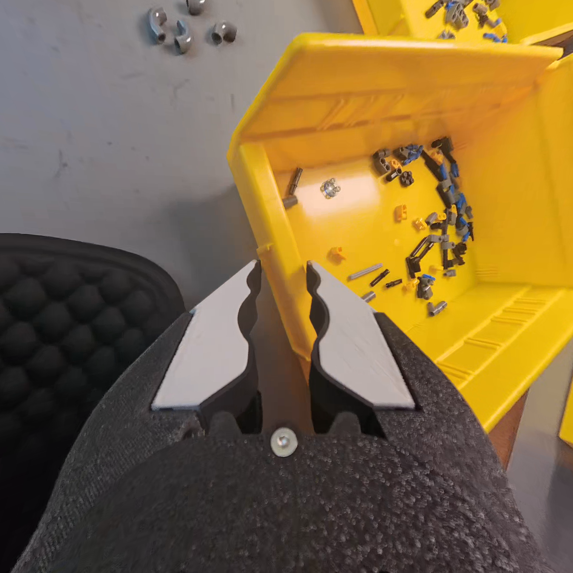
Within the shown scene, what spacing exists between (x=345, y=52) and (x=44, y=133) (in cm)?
16.5

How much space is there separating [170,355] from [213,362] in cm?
1.4

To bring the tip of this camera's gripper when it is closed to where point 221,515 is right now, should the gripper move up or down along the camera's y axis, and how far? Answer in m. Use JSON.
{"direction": "down", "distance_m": 0.054}

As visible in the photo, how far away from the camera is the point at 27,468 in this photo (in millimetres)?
118

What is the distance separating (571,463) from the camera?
0.292 metres

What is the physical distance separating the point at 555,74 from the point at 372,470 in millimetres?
330

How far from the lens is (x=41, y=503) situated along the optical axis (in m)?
0.120

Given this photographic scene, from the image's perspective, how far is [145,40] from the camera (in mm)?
156

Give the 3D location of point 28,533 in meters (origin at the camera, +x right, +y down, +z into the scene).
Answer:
(-0.127, 0.121, 0.118)

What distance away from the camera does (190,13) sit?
16.7cm

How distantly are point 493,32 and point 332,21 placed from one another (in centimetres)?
27.0

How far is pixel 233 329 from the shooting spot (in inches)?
3.37

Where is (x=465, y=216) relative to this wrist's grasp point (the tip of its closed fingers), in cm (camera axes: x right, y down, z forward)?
(21.0, -6.8, 13.0)

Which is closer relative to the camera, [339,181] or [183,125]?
[183,125]

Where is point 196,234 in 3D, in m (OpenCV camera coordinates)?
(-0.064, -0.037, 0.170)

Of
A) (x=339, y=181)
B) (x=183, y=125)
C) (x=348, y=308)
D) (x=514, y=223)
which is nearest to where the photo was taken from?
(x=348, y=308)

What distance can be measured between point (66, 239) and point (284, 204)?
13.8 centimetres

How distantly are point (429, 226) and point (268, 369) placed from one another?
22.8 cm

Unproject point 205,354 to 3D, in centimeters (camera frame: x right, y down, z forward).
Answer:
(-2.6, 2.2, 7.6)

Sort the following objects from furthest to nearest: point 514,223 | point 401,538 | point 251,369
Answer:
1. point 514,223
2. point 251,369
3. point 401,538

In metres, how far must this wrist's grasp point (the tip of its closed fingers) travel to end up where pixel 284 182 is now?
0.078

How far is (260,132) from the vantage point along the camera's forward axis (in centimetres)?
13.1

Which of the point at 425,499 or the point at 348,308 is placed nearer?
the point at 425,499

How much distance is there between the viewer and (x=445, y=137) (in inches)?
10.14

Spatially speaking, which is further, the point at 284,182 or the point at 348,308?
the point at 284,182

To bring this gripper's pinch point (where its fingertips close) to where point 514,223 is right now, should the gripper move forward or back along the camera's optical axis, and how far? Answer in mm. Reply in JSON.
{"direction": "forward", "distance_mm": 102}

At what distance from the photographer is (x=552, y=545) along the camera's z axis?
10.77 inches
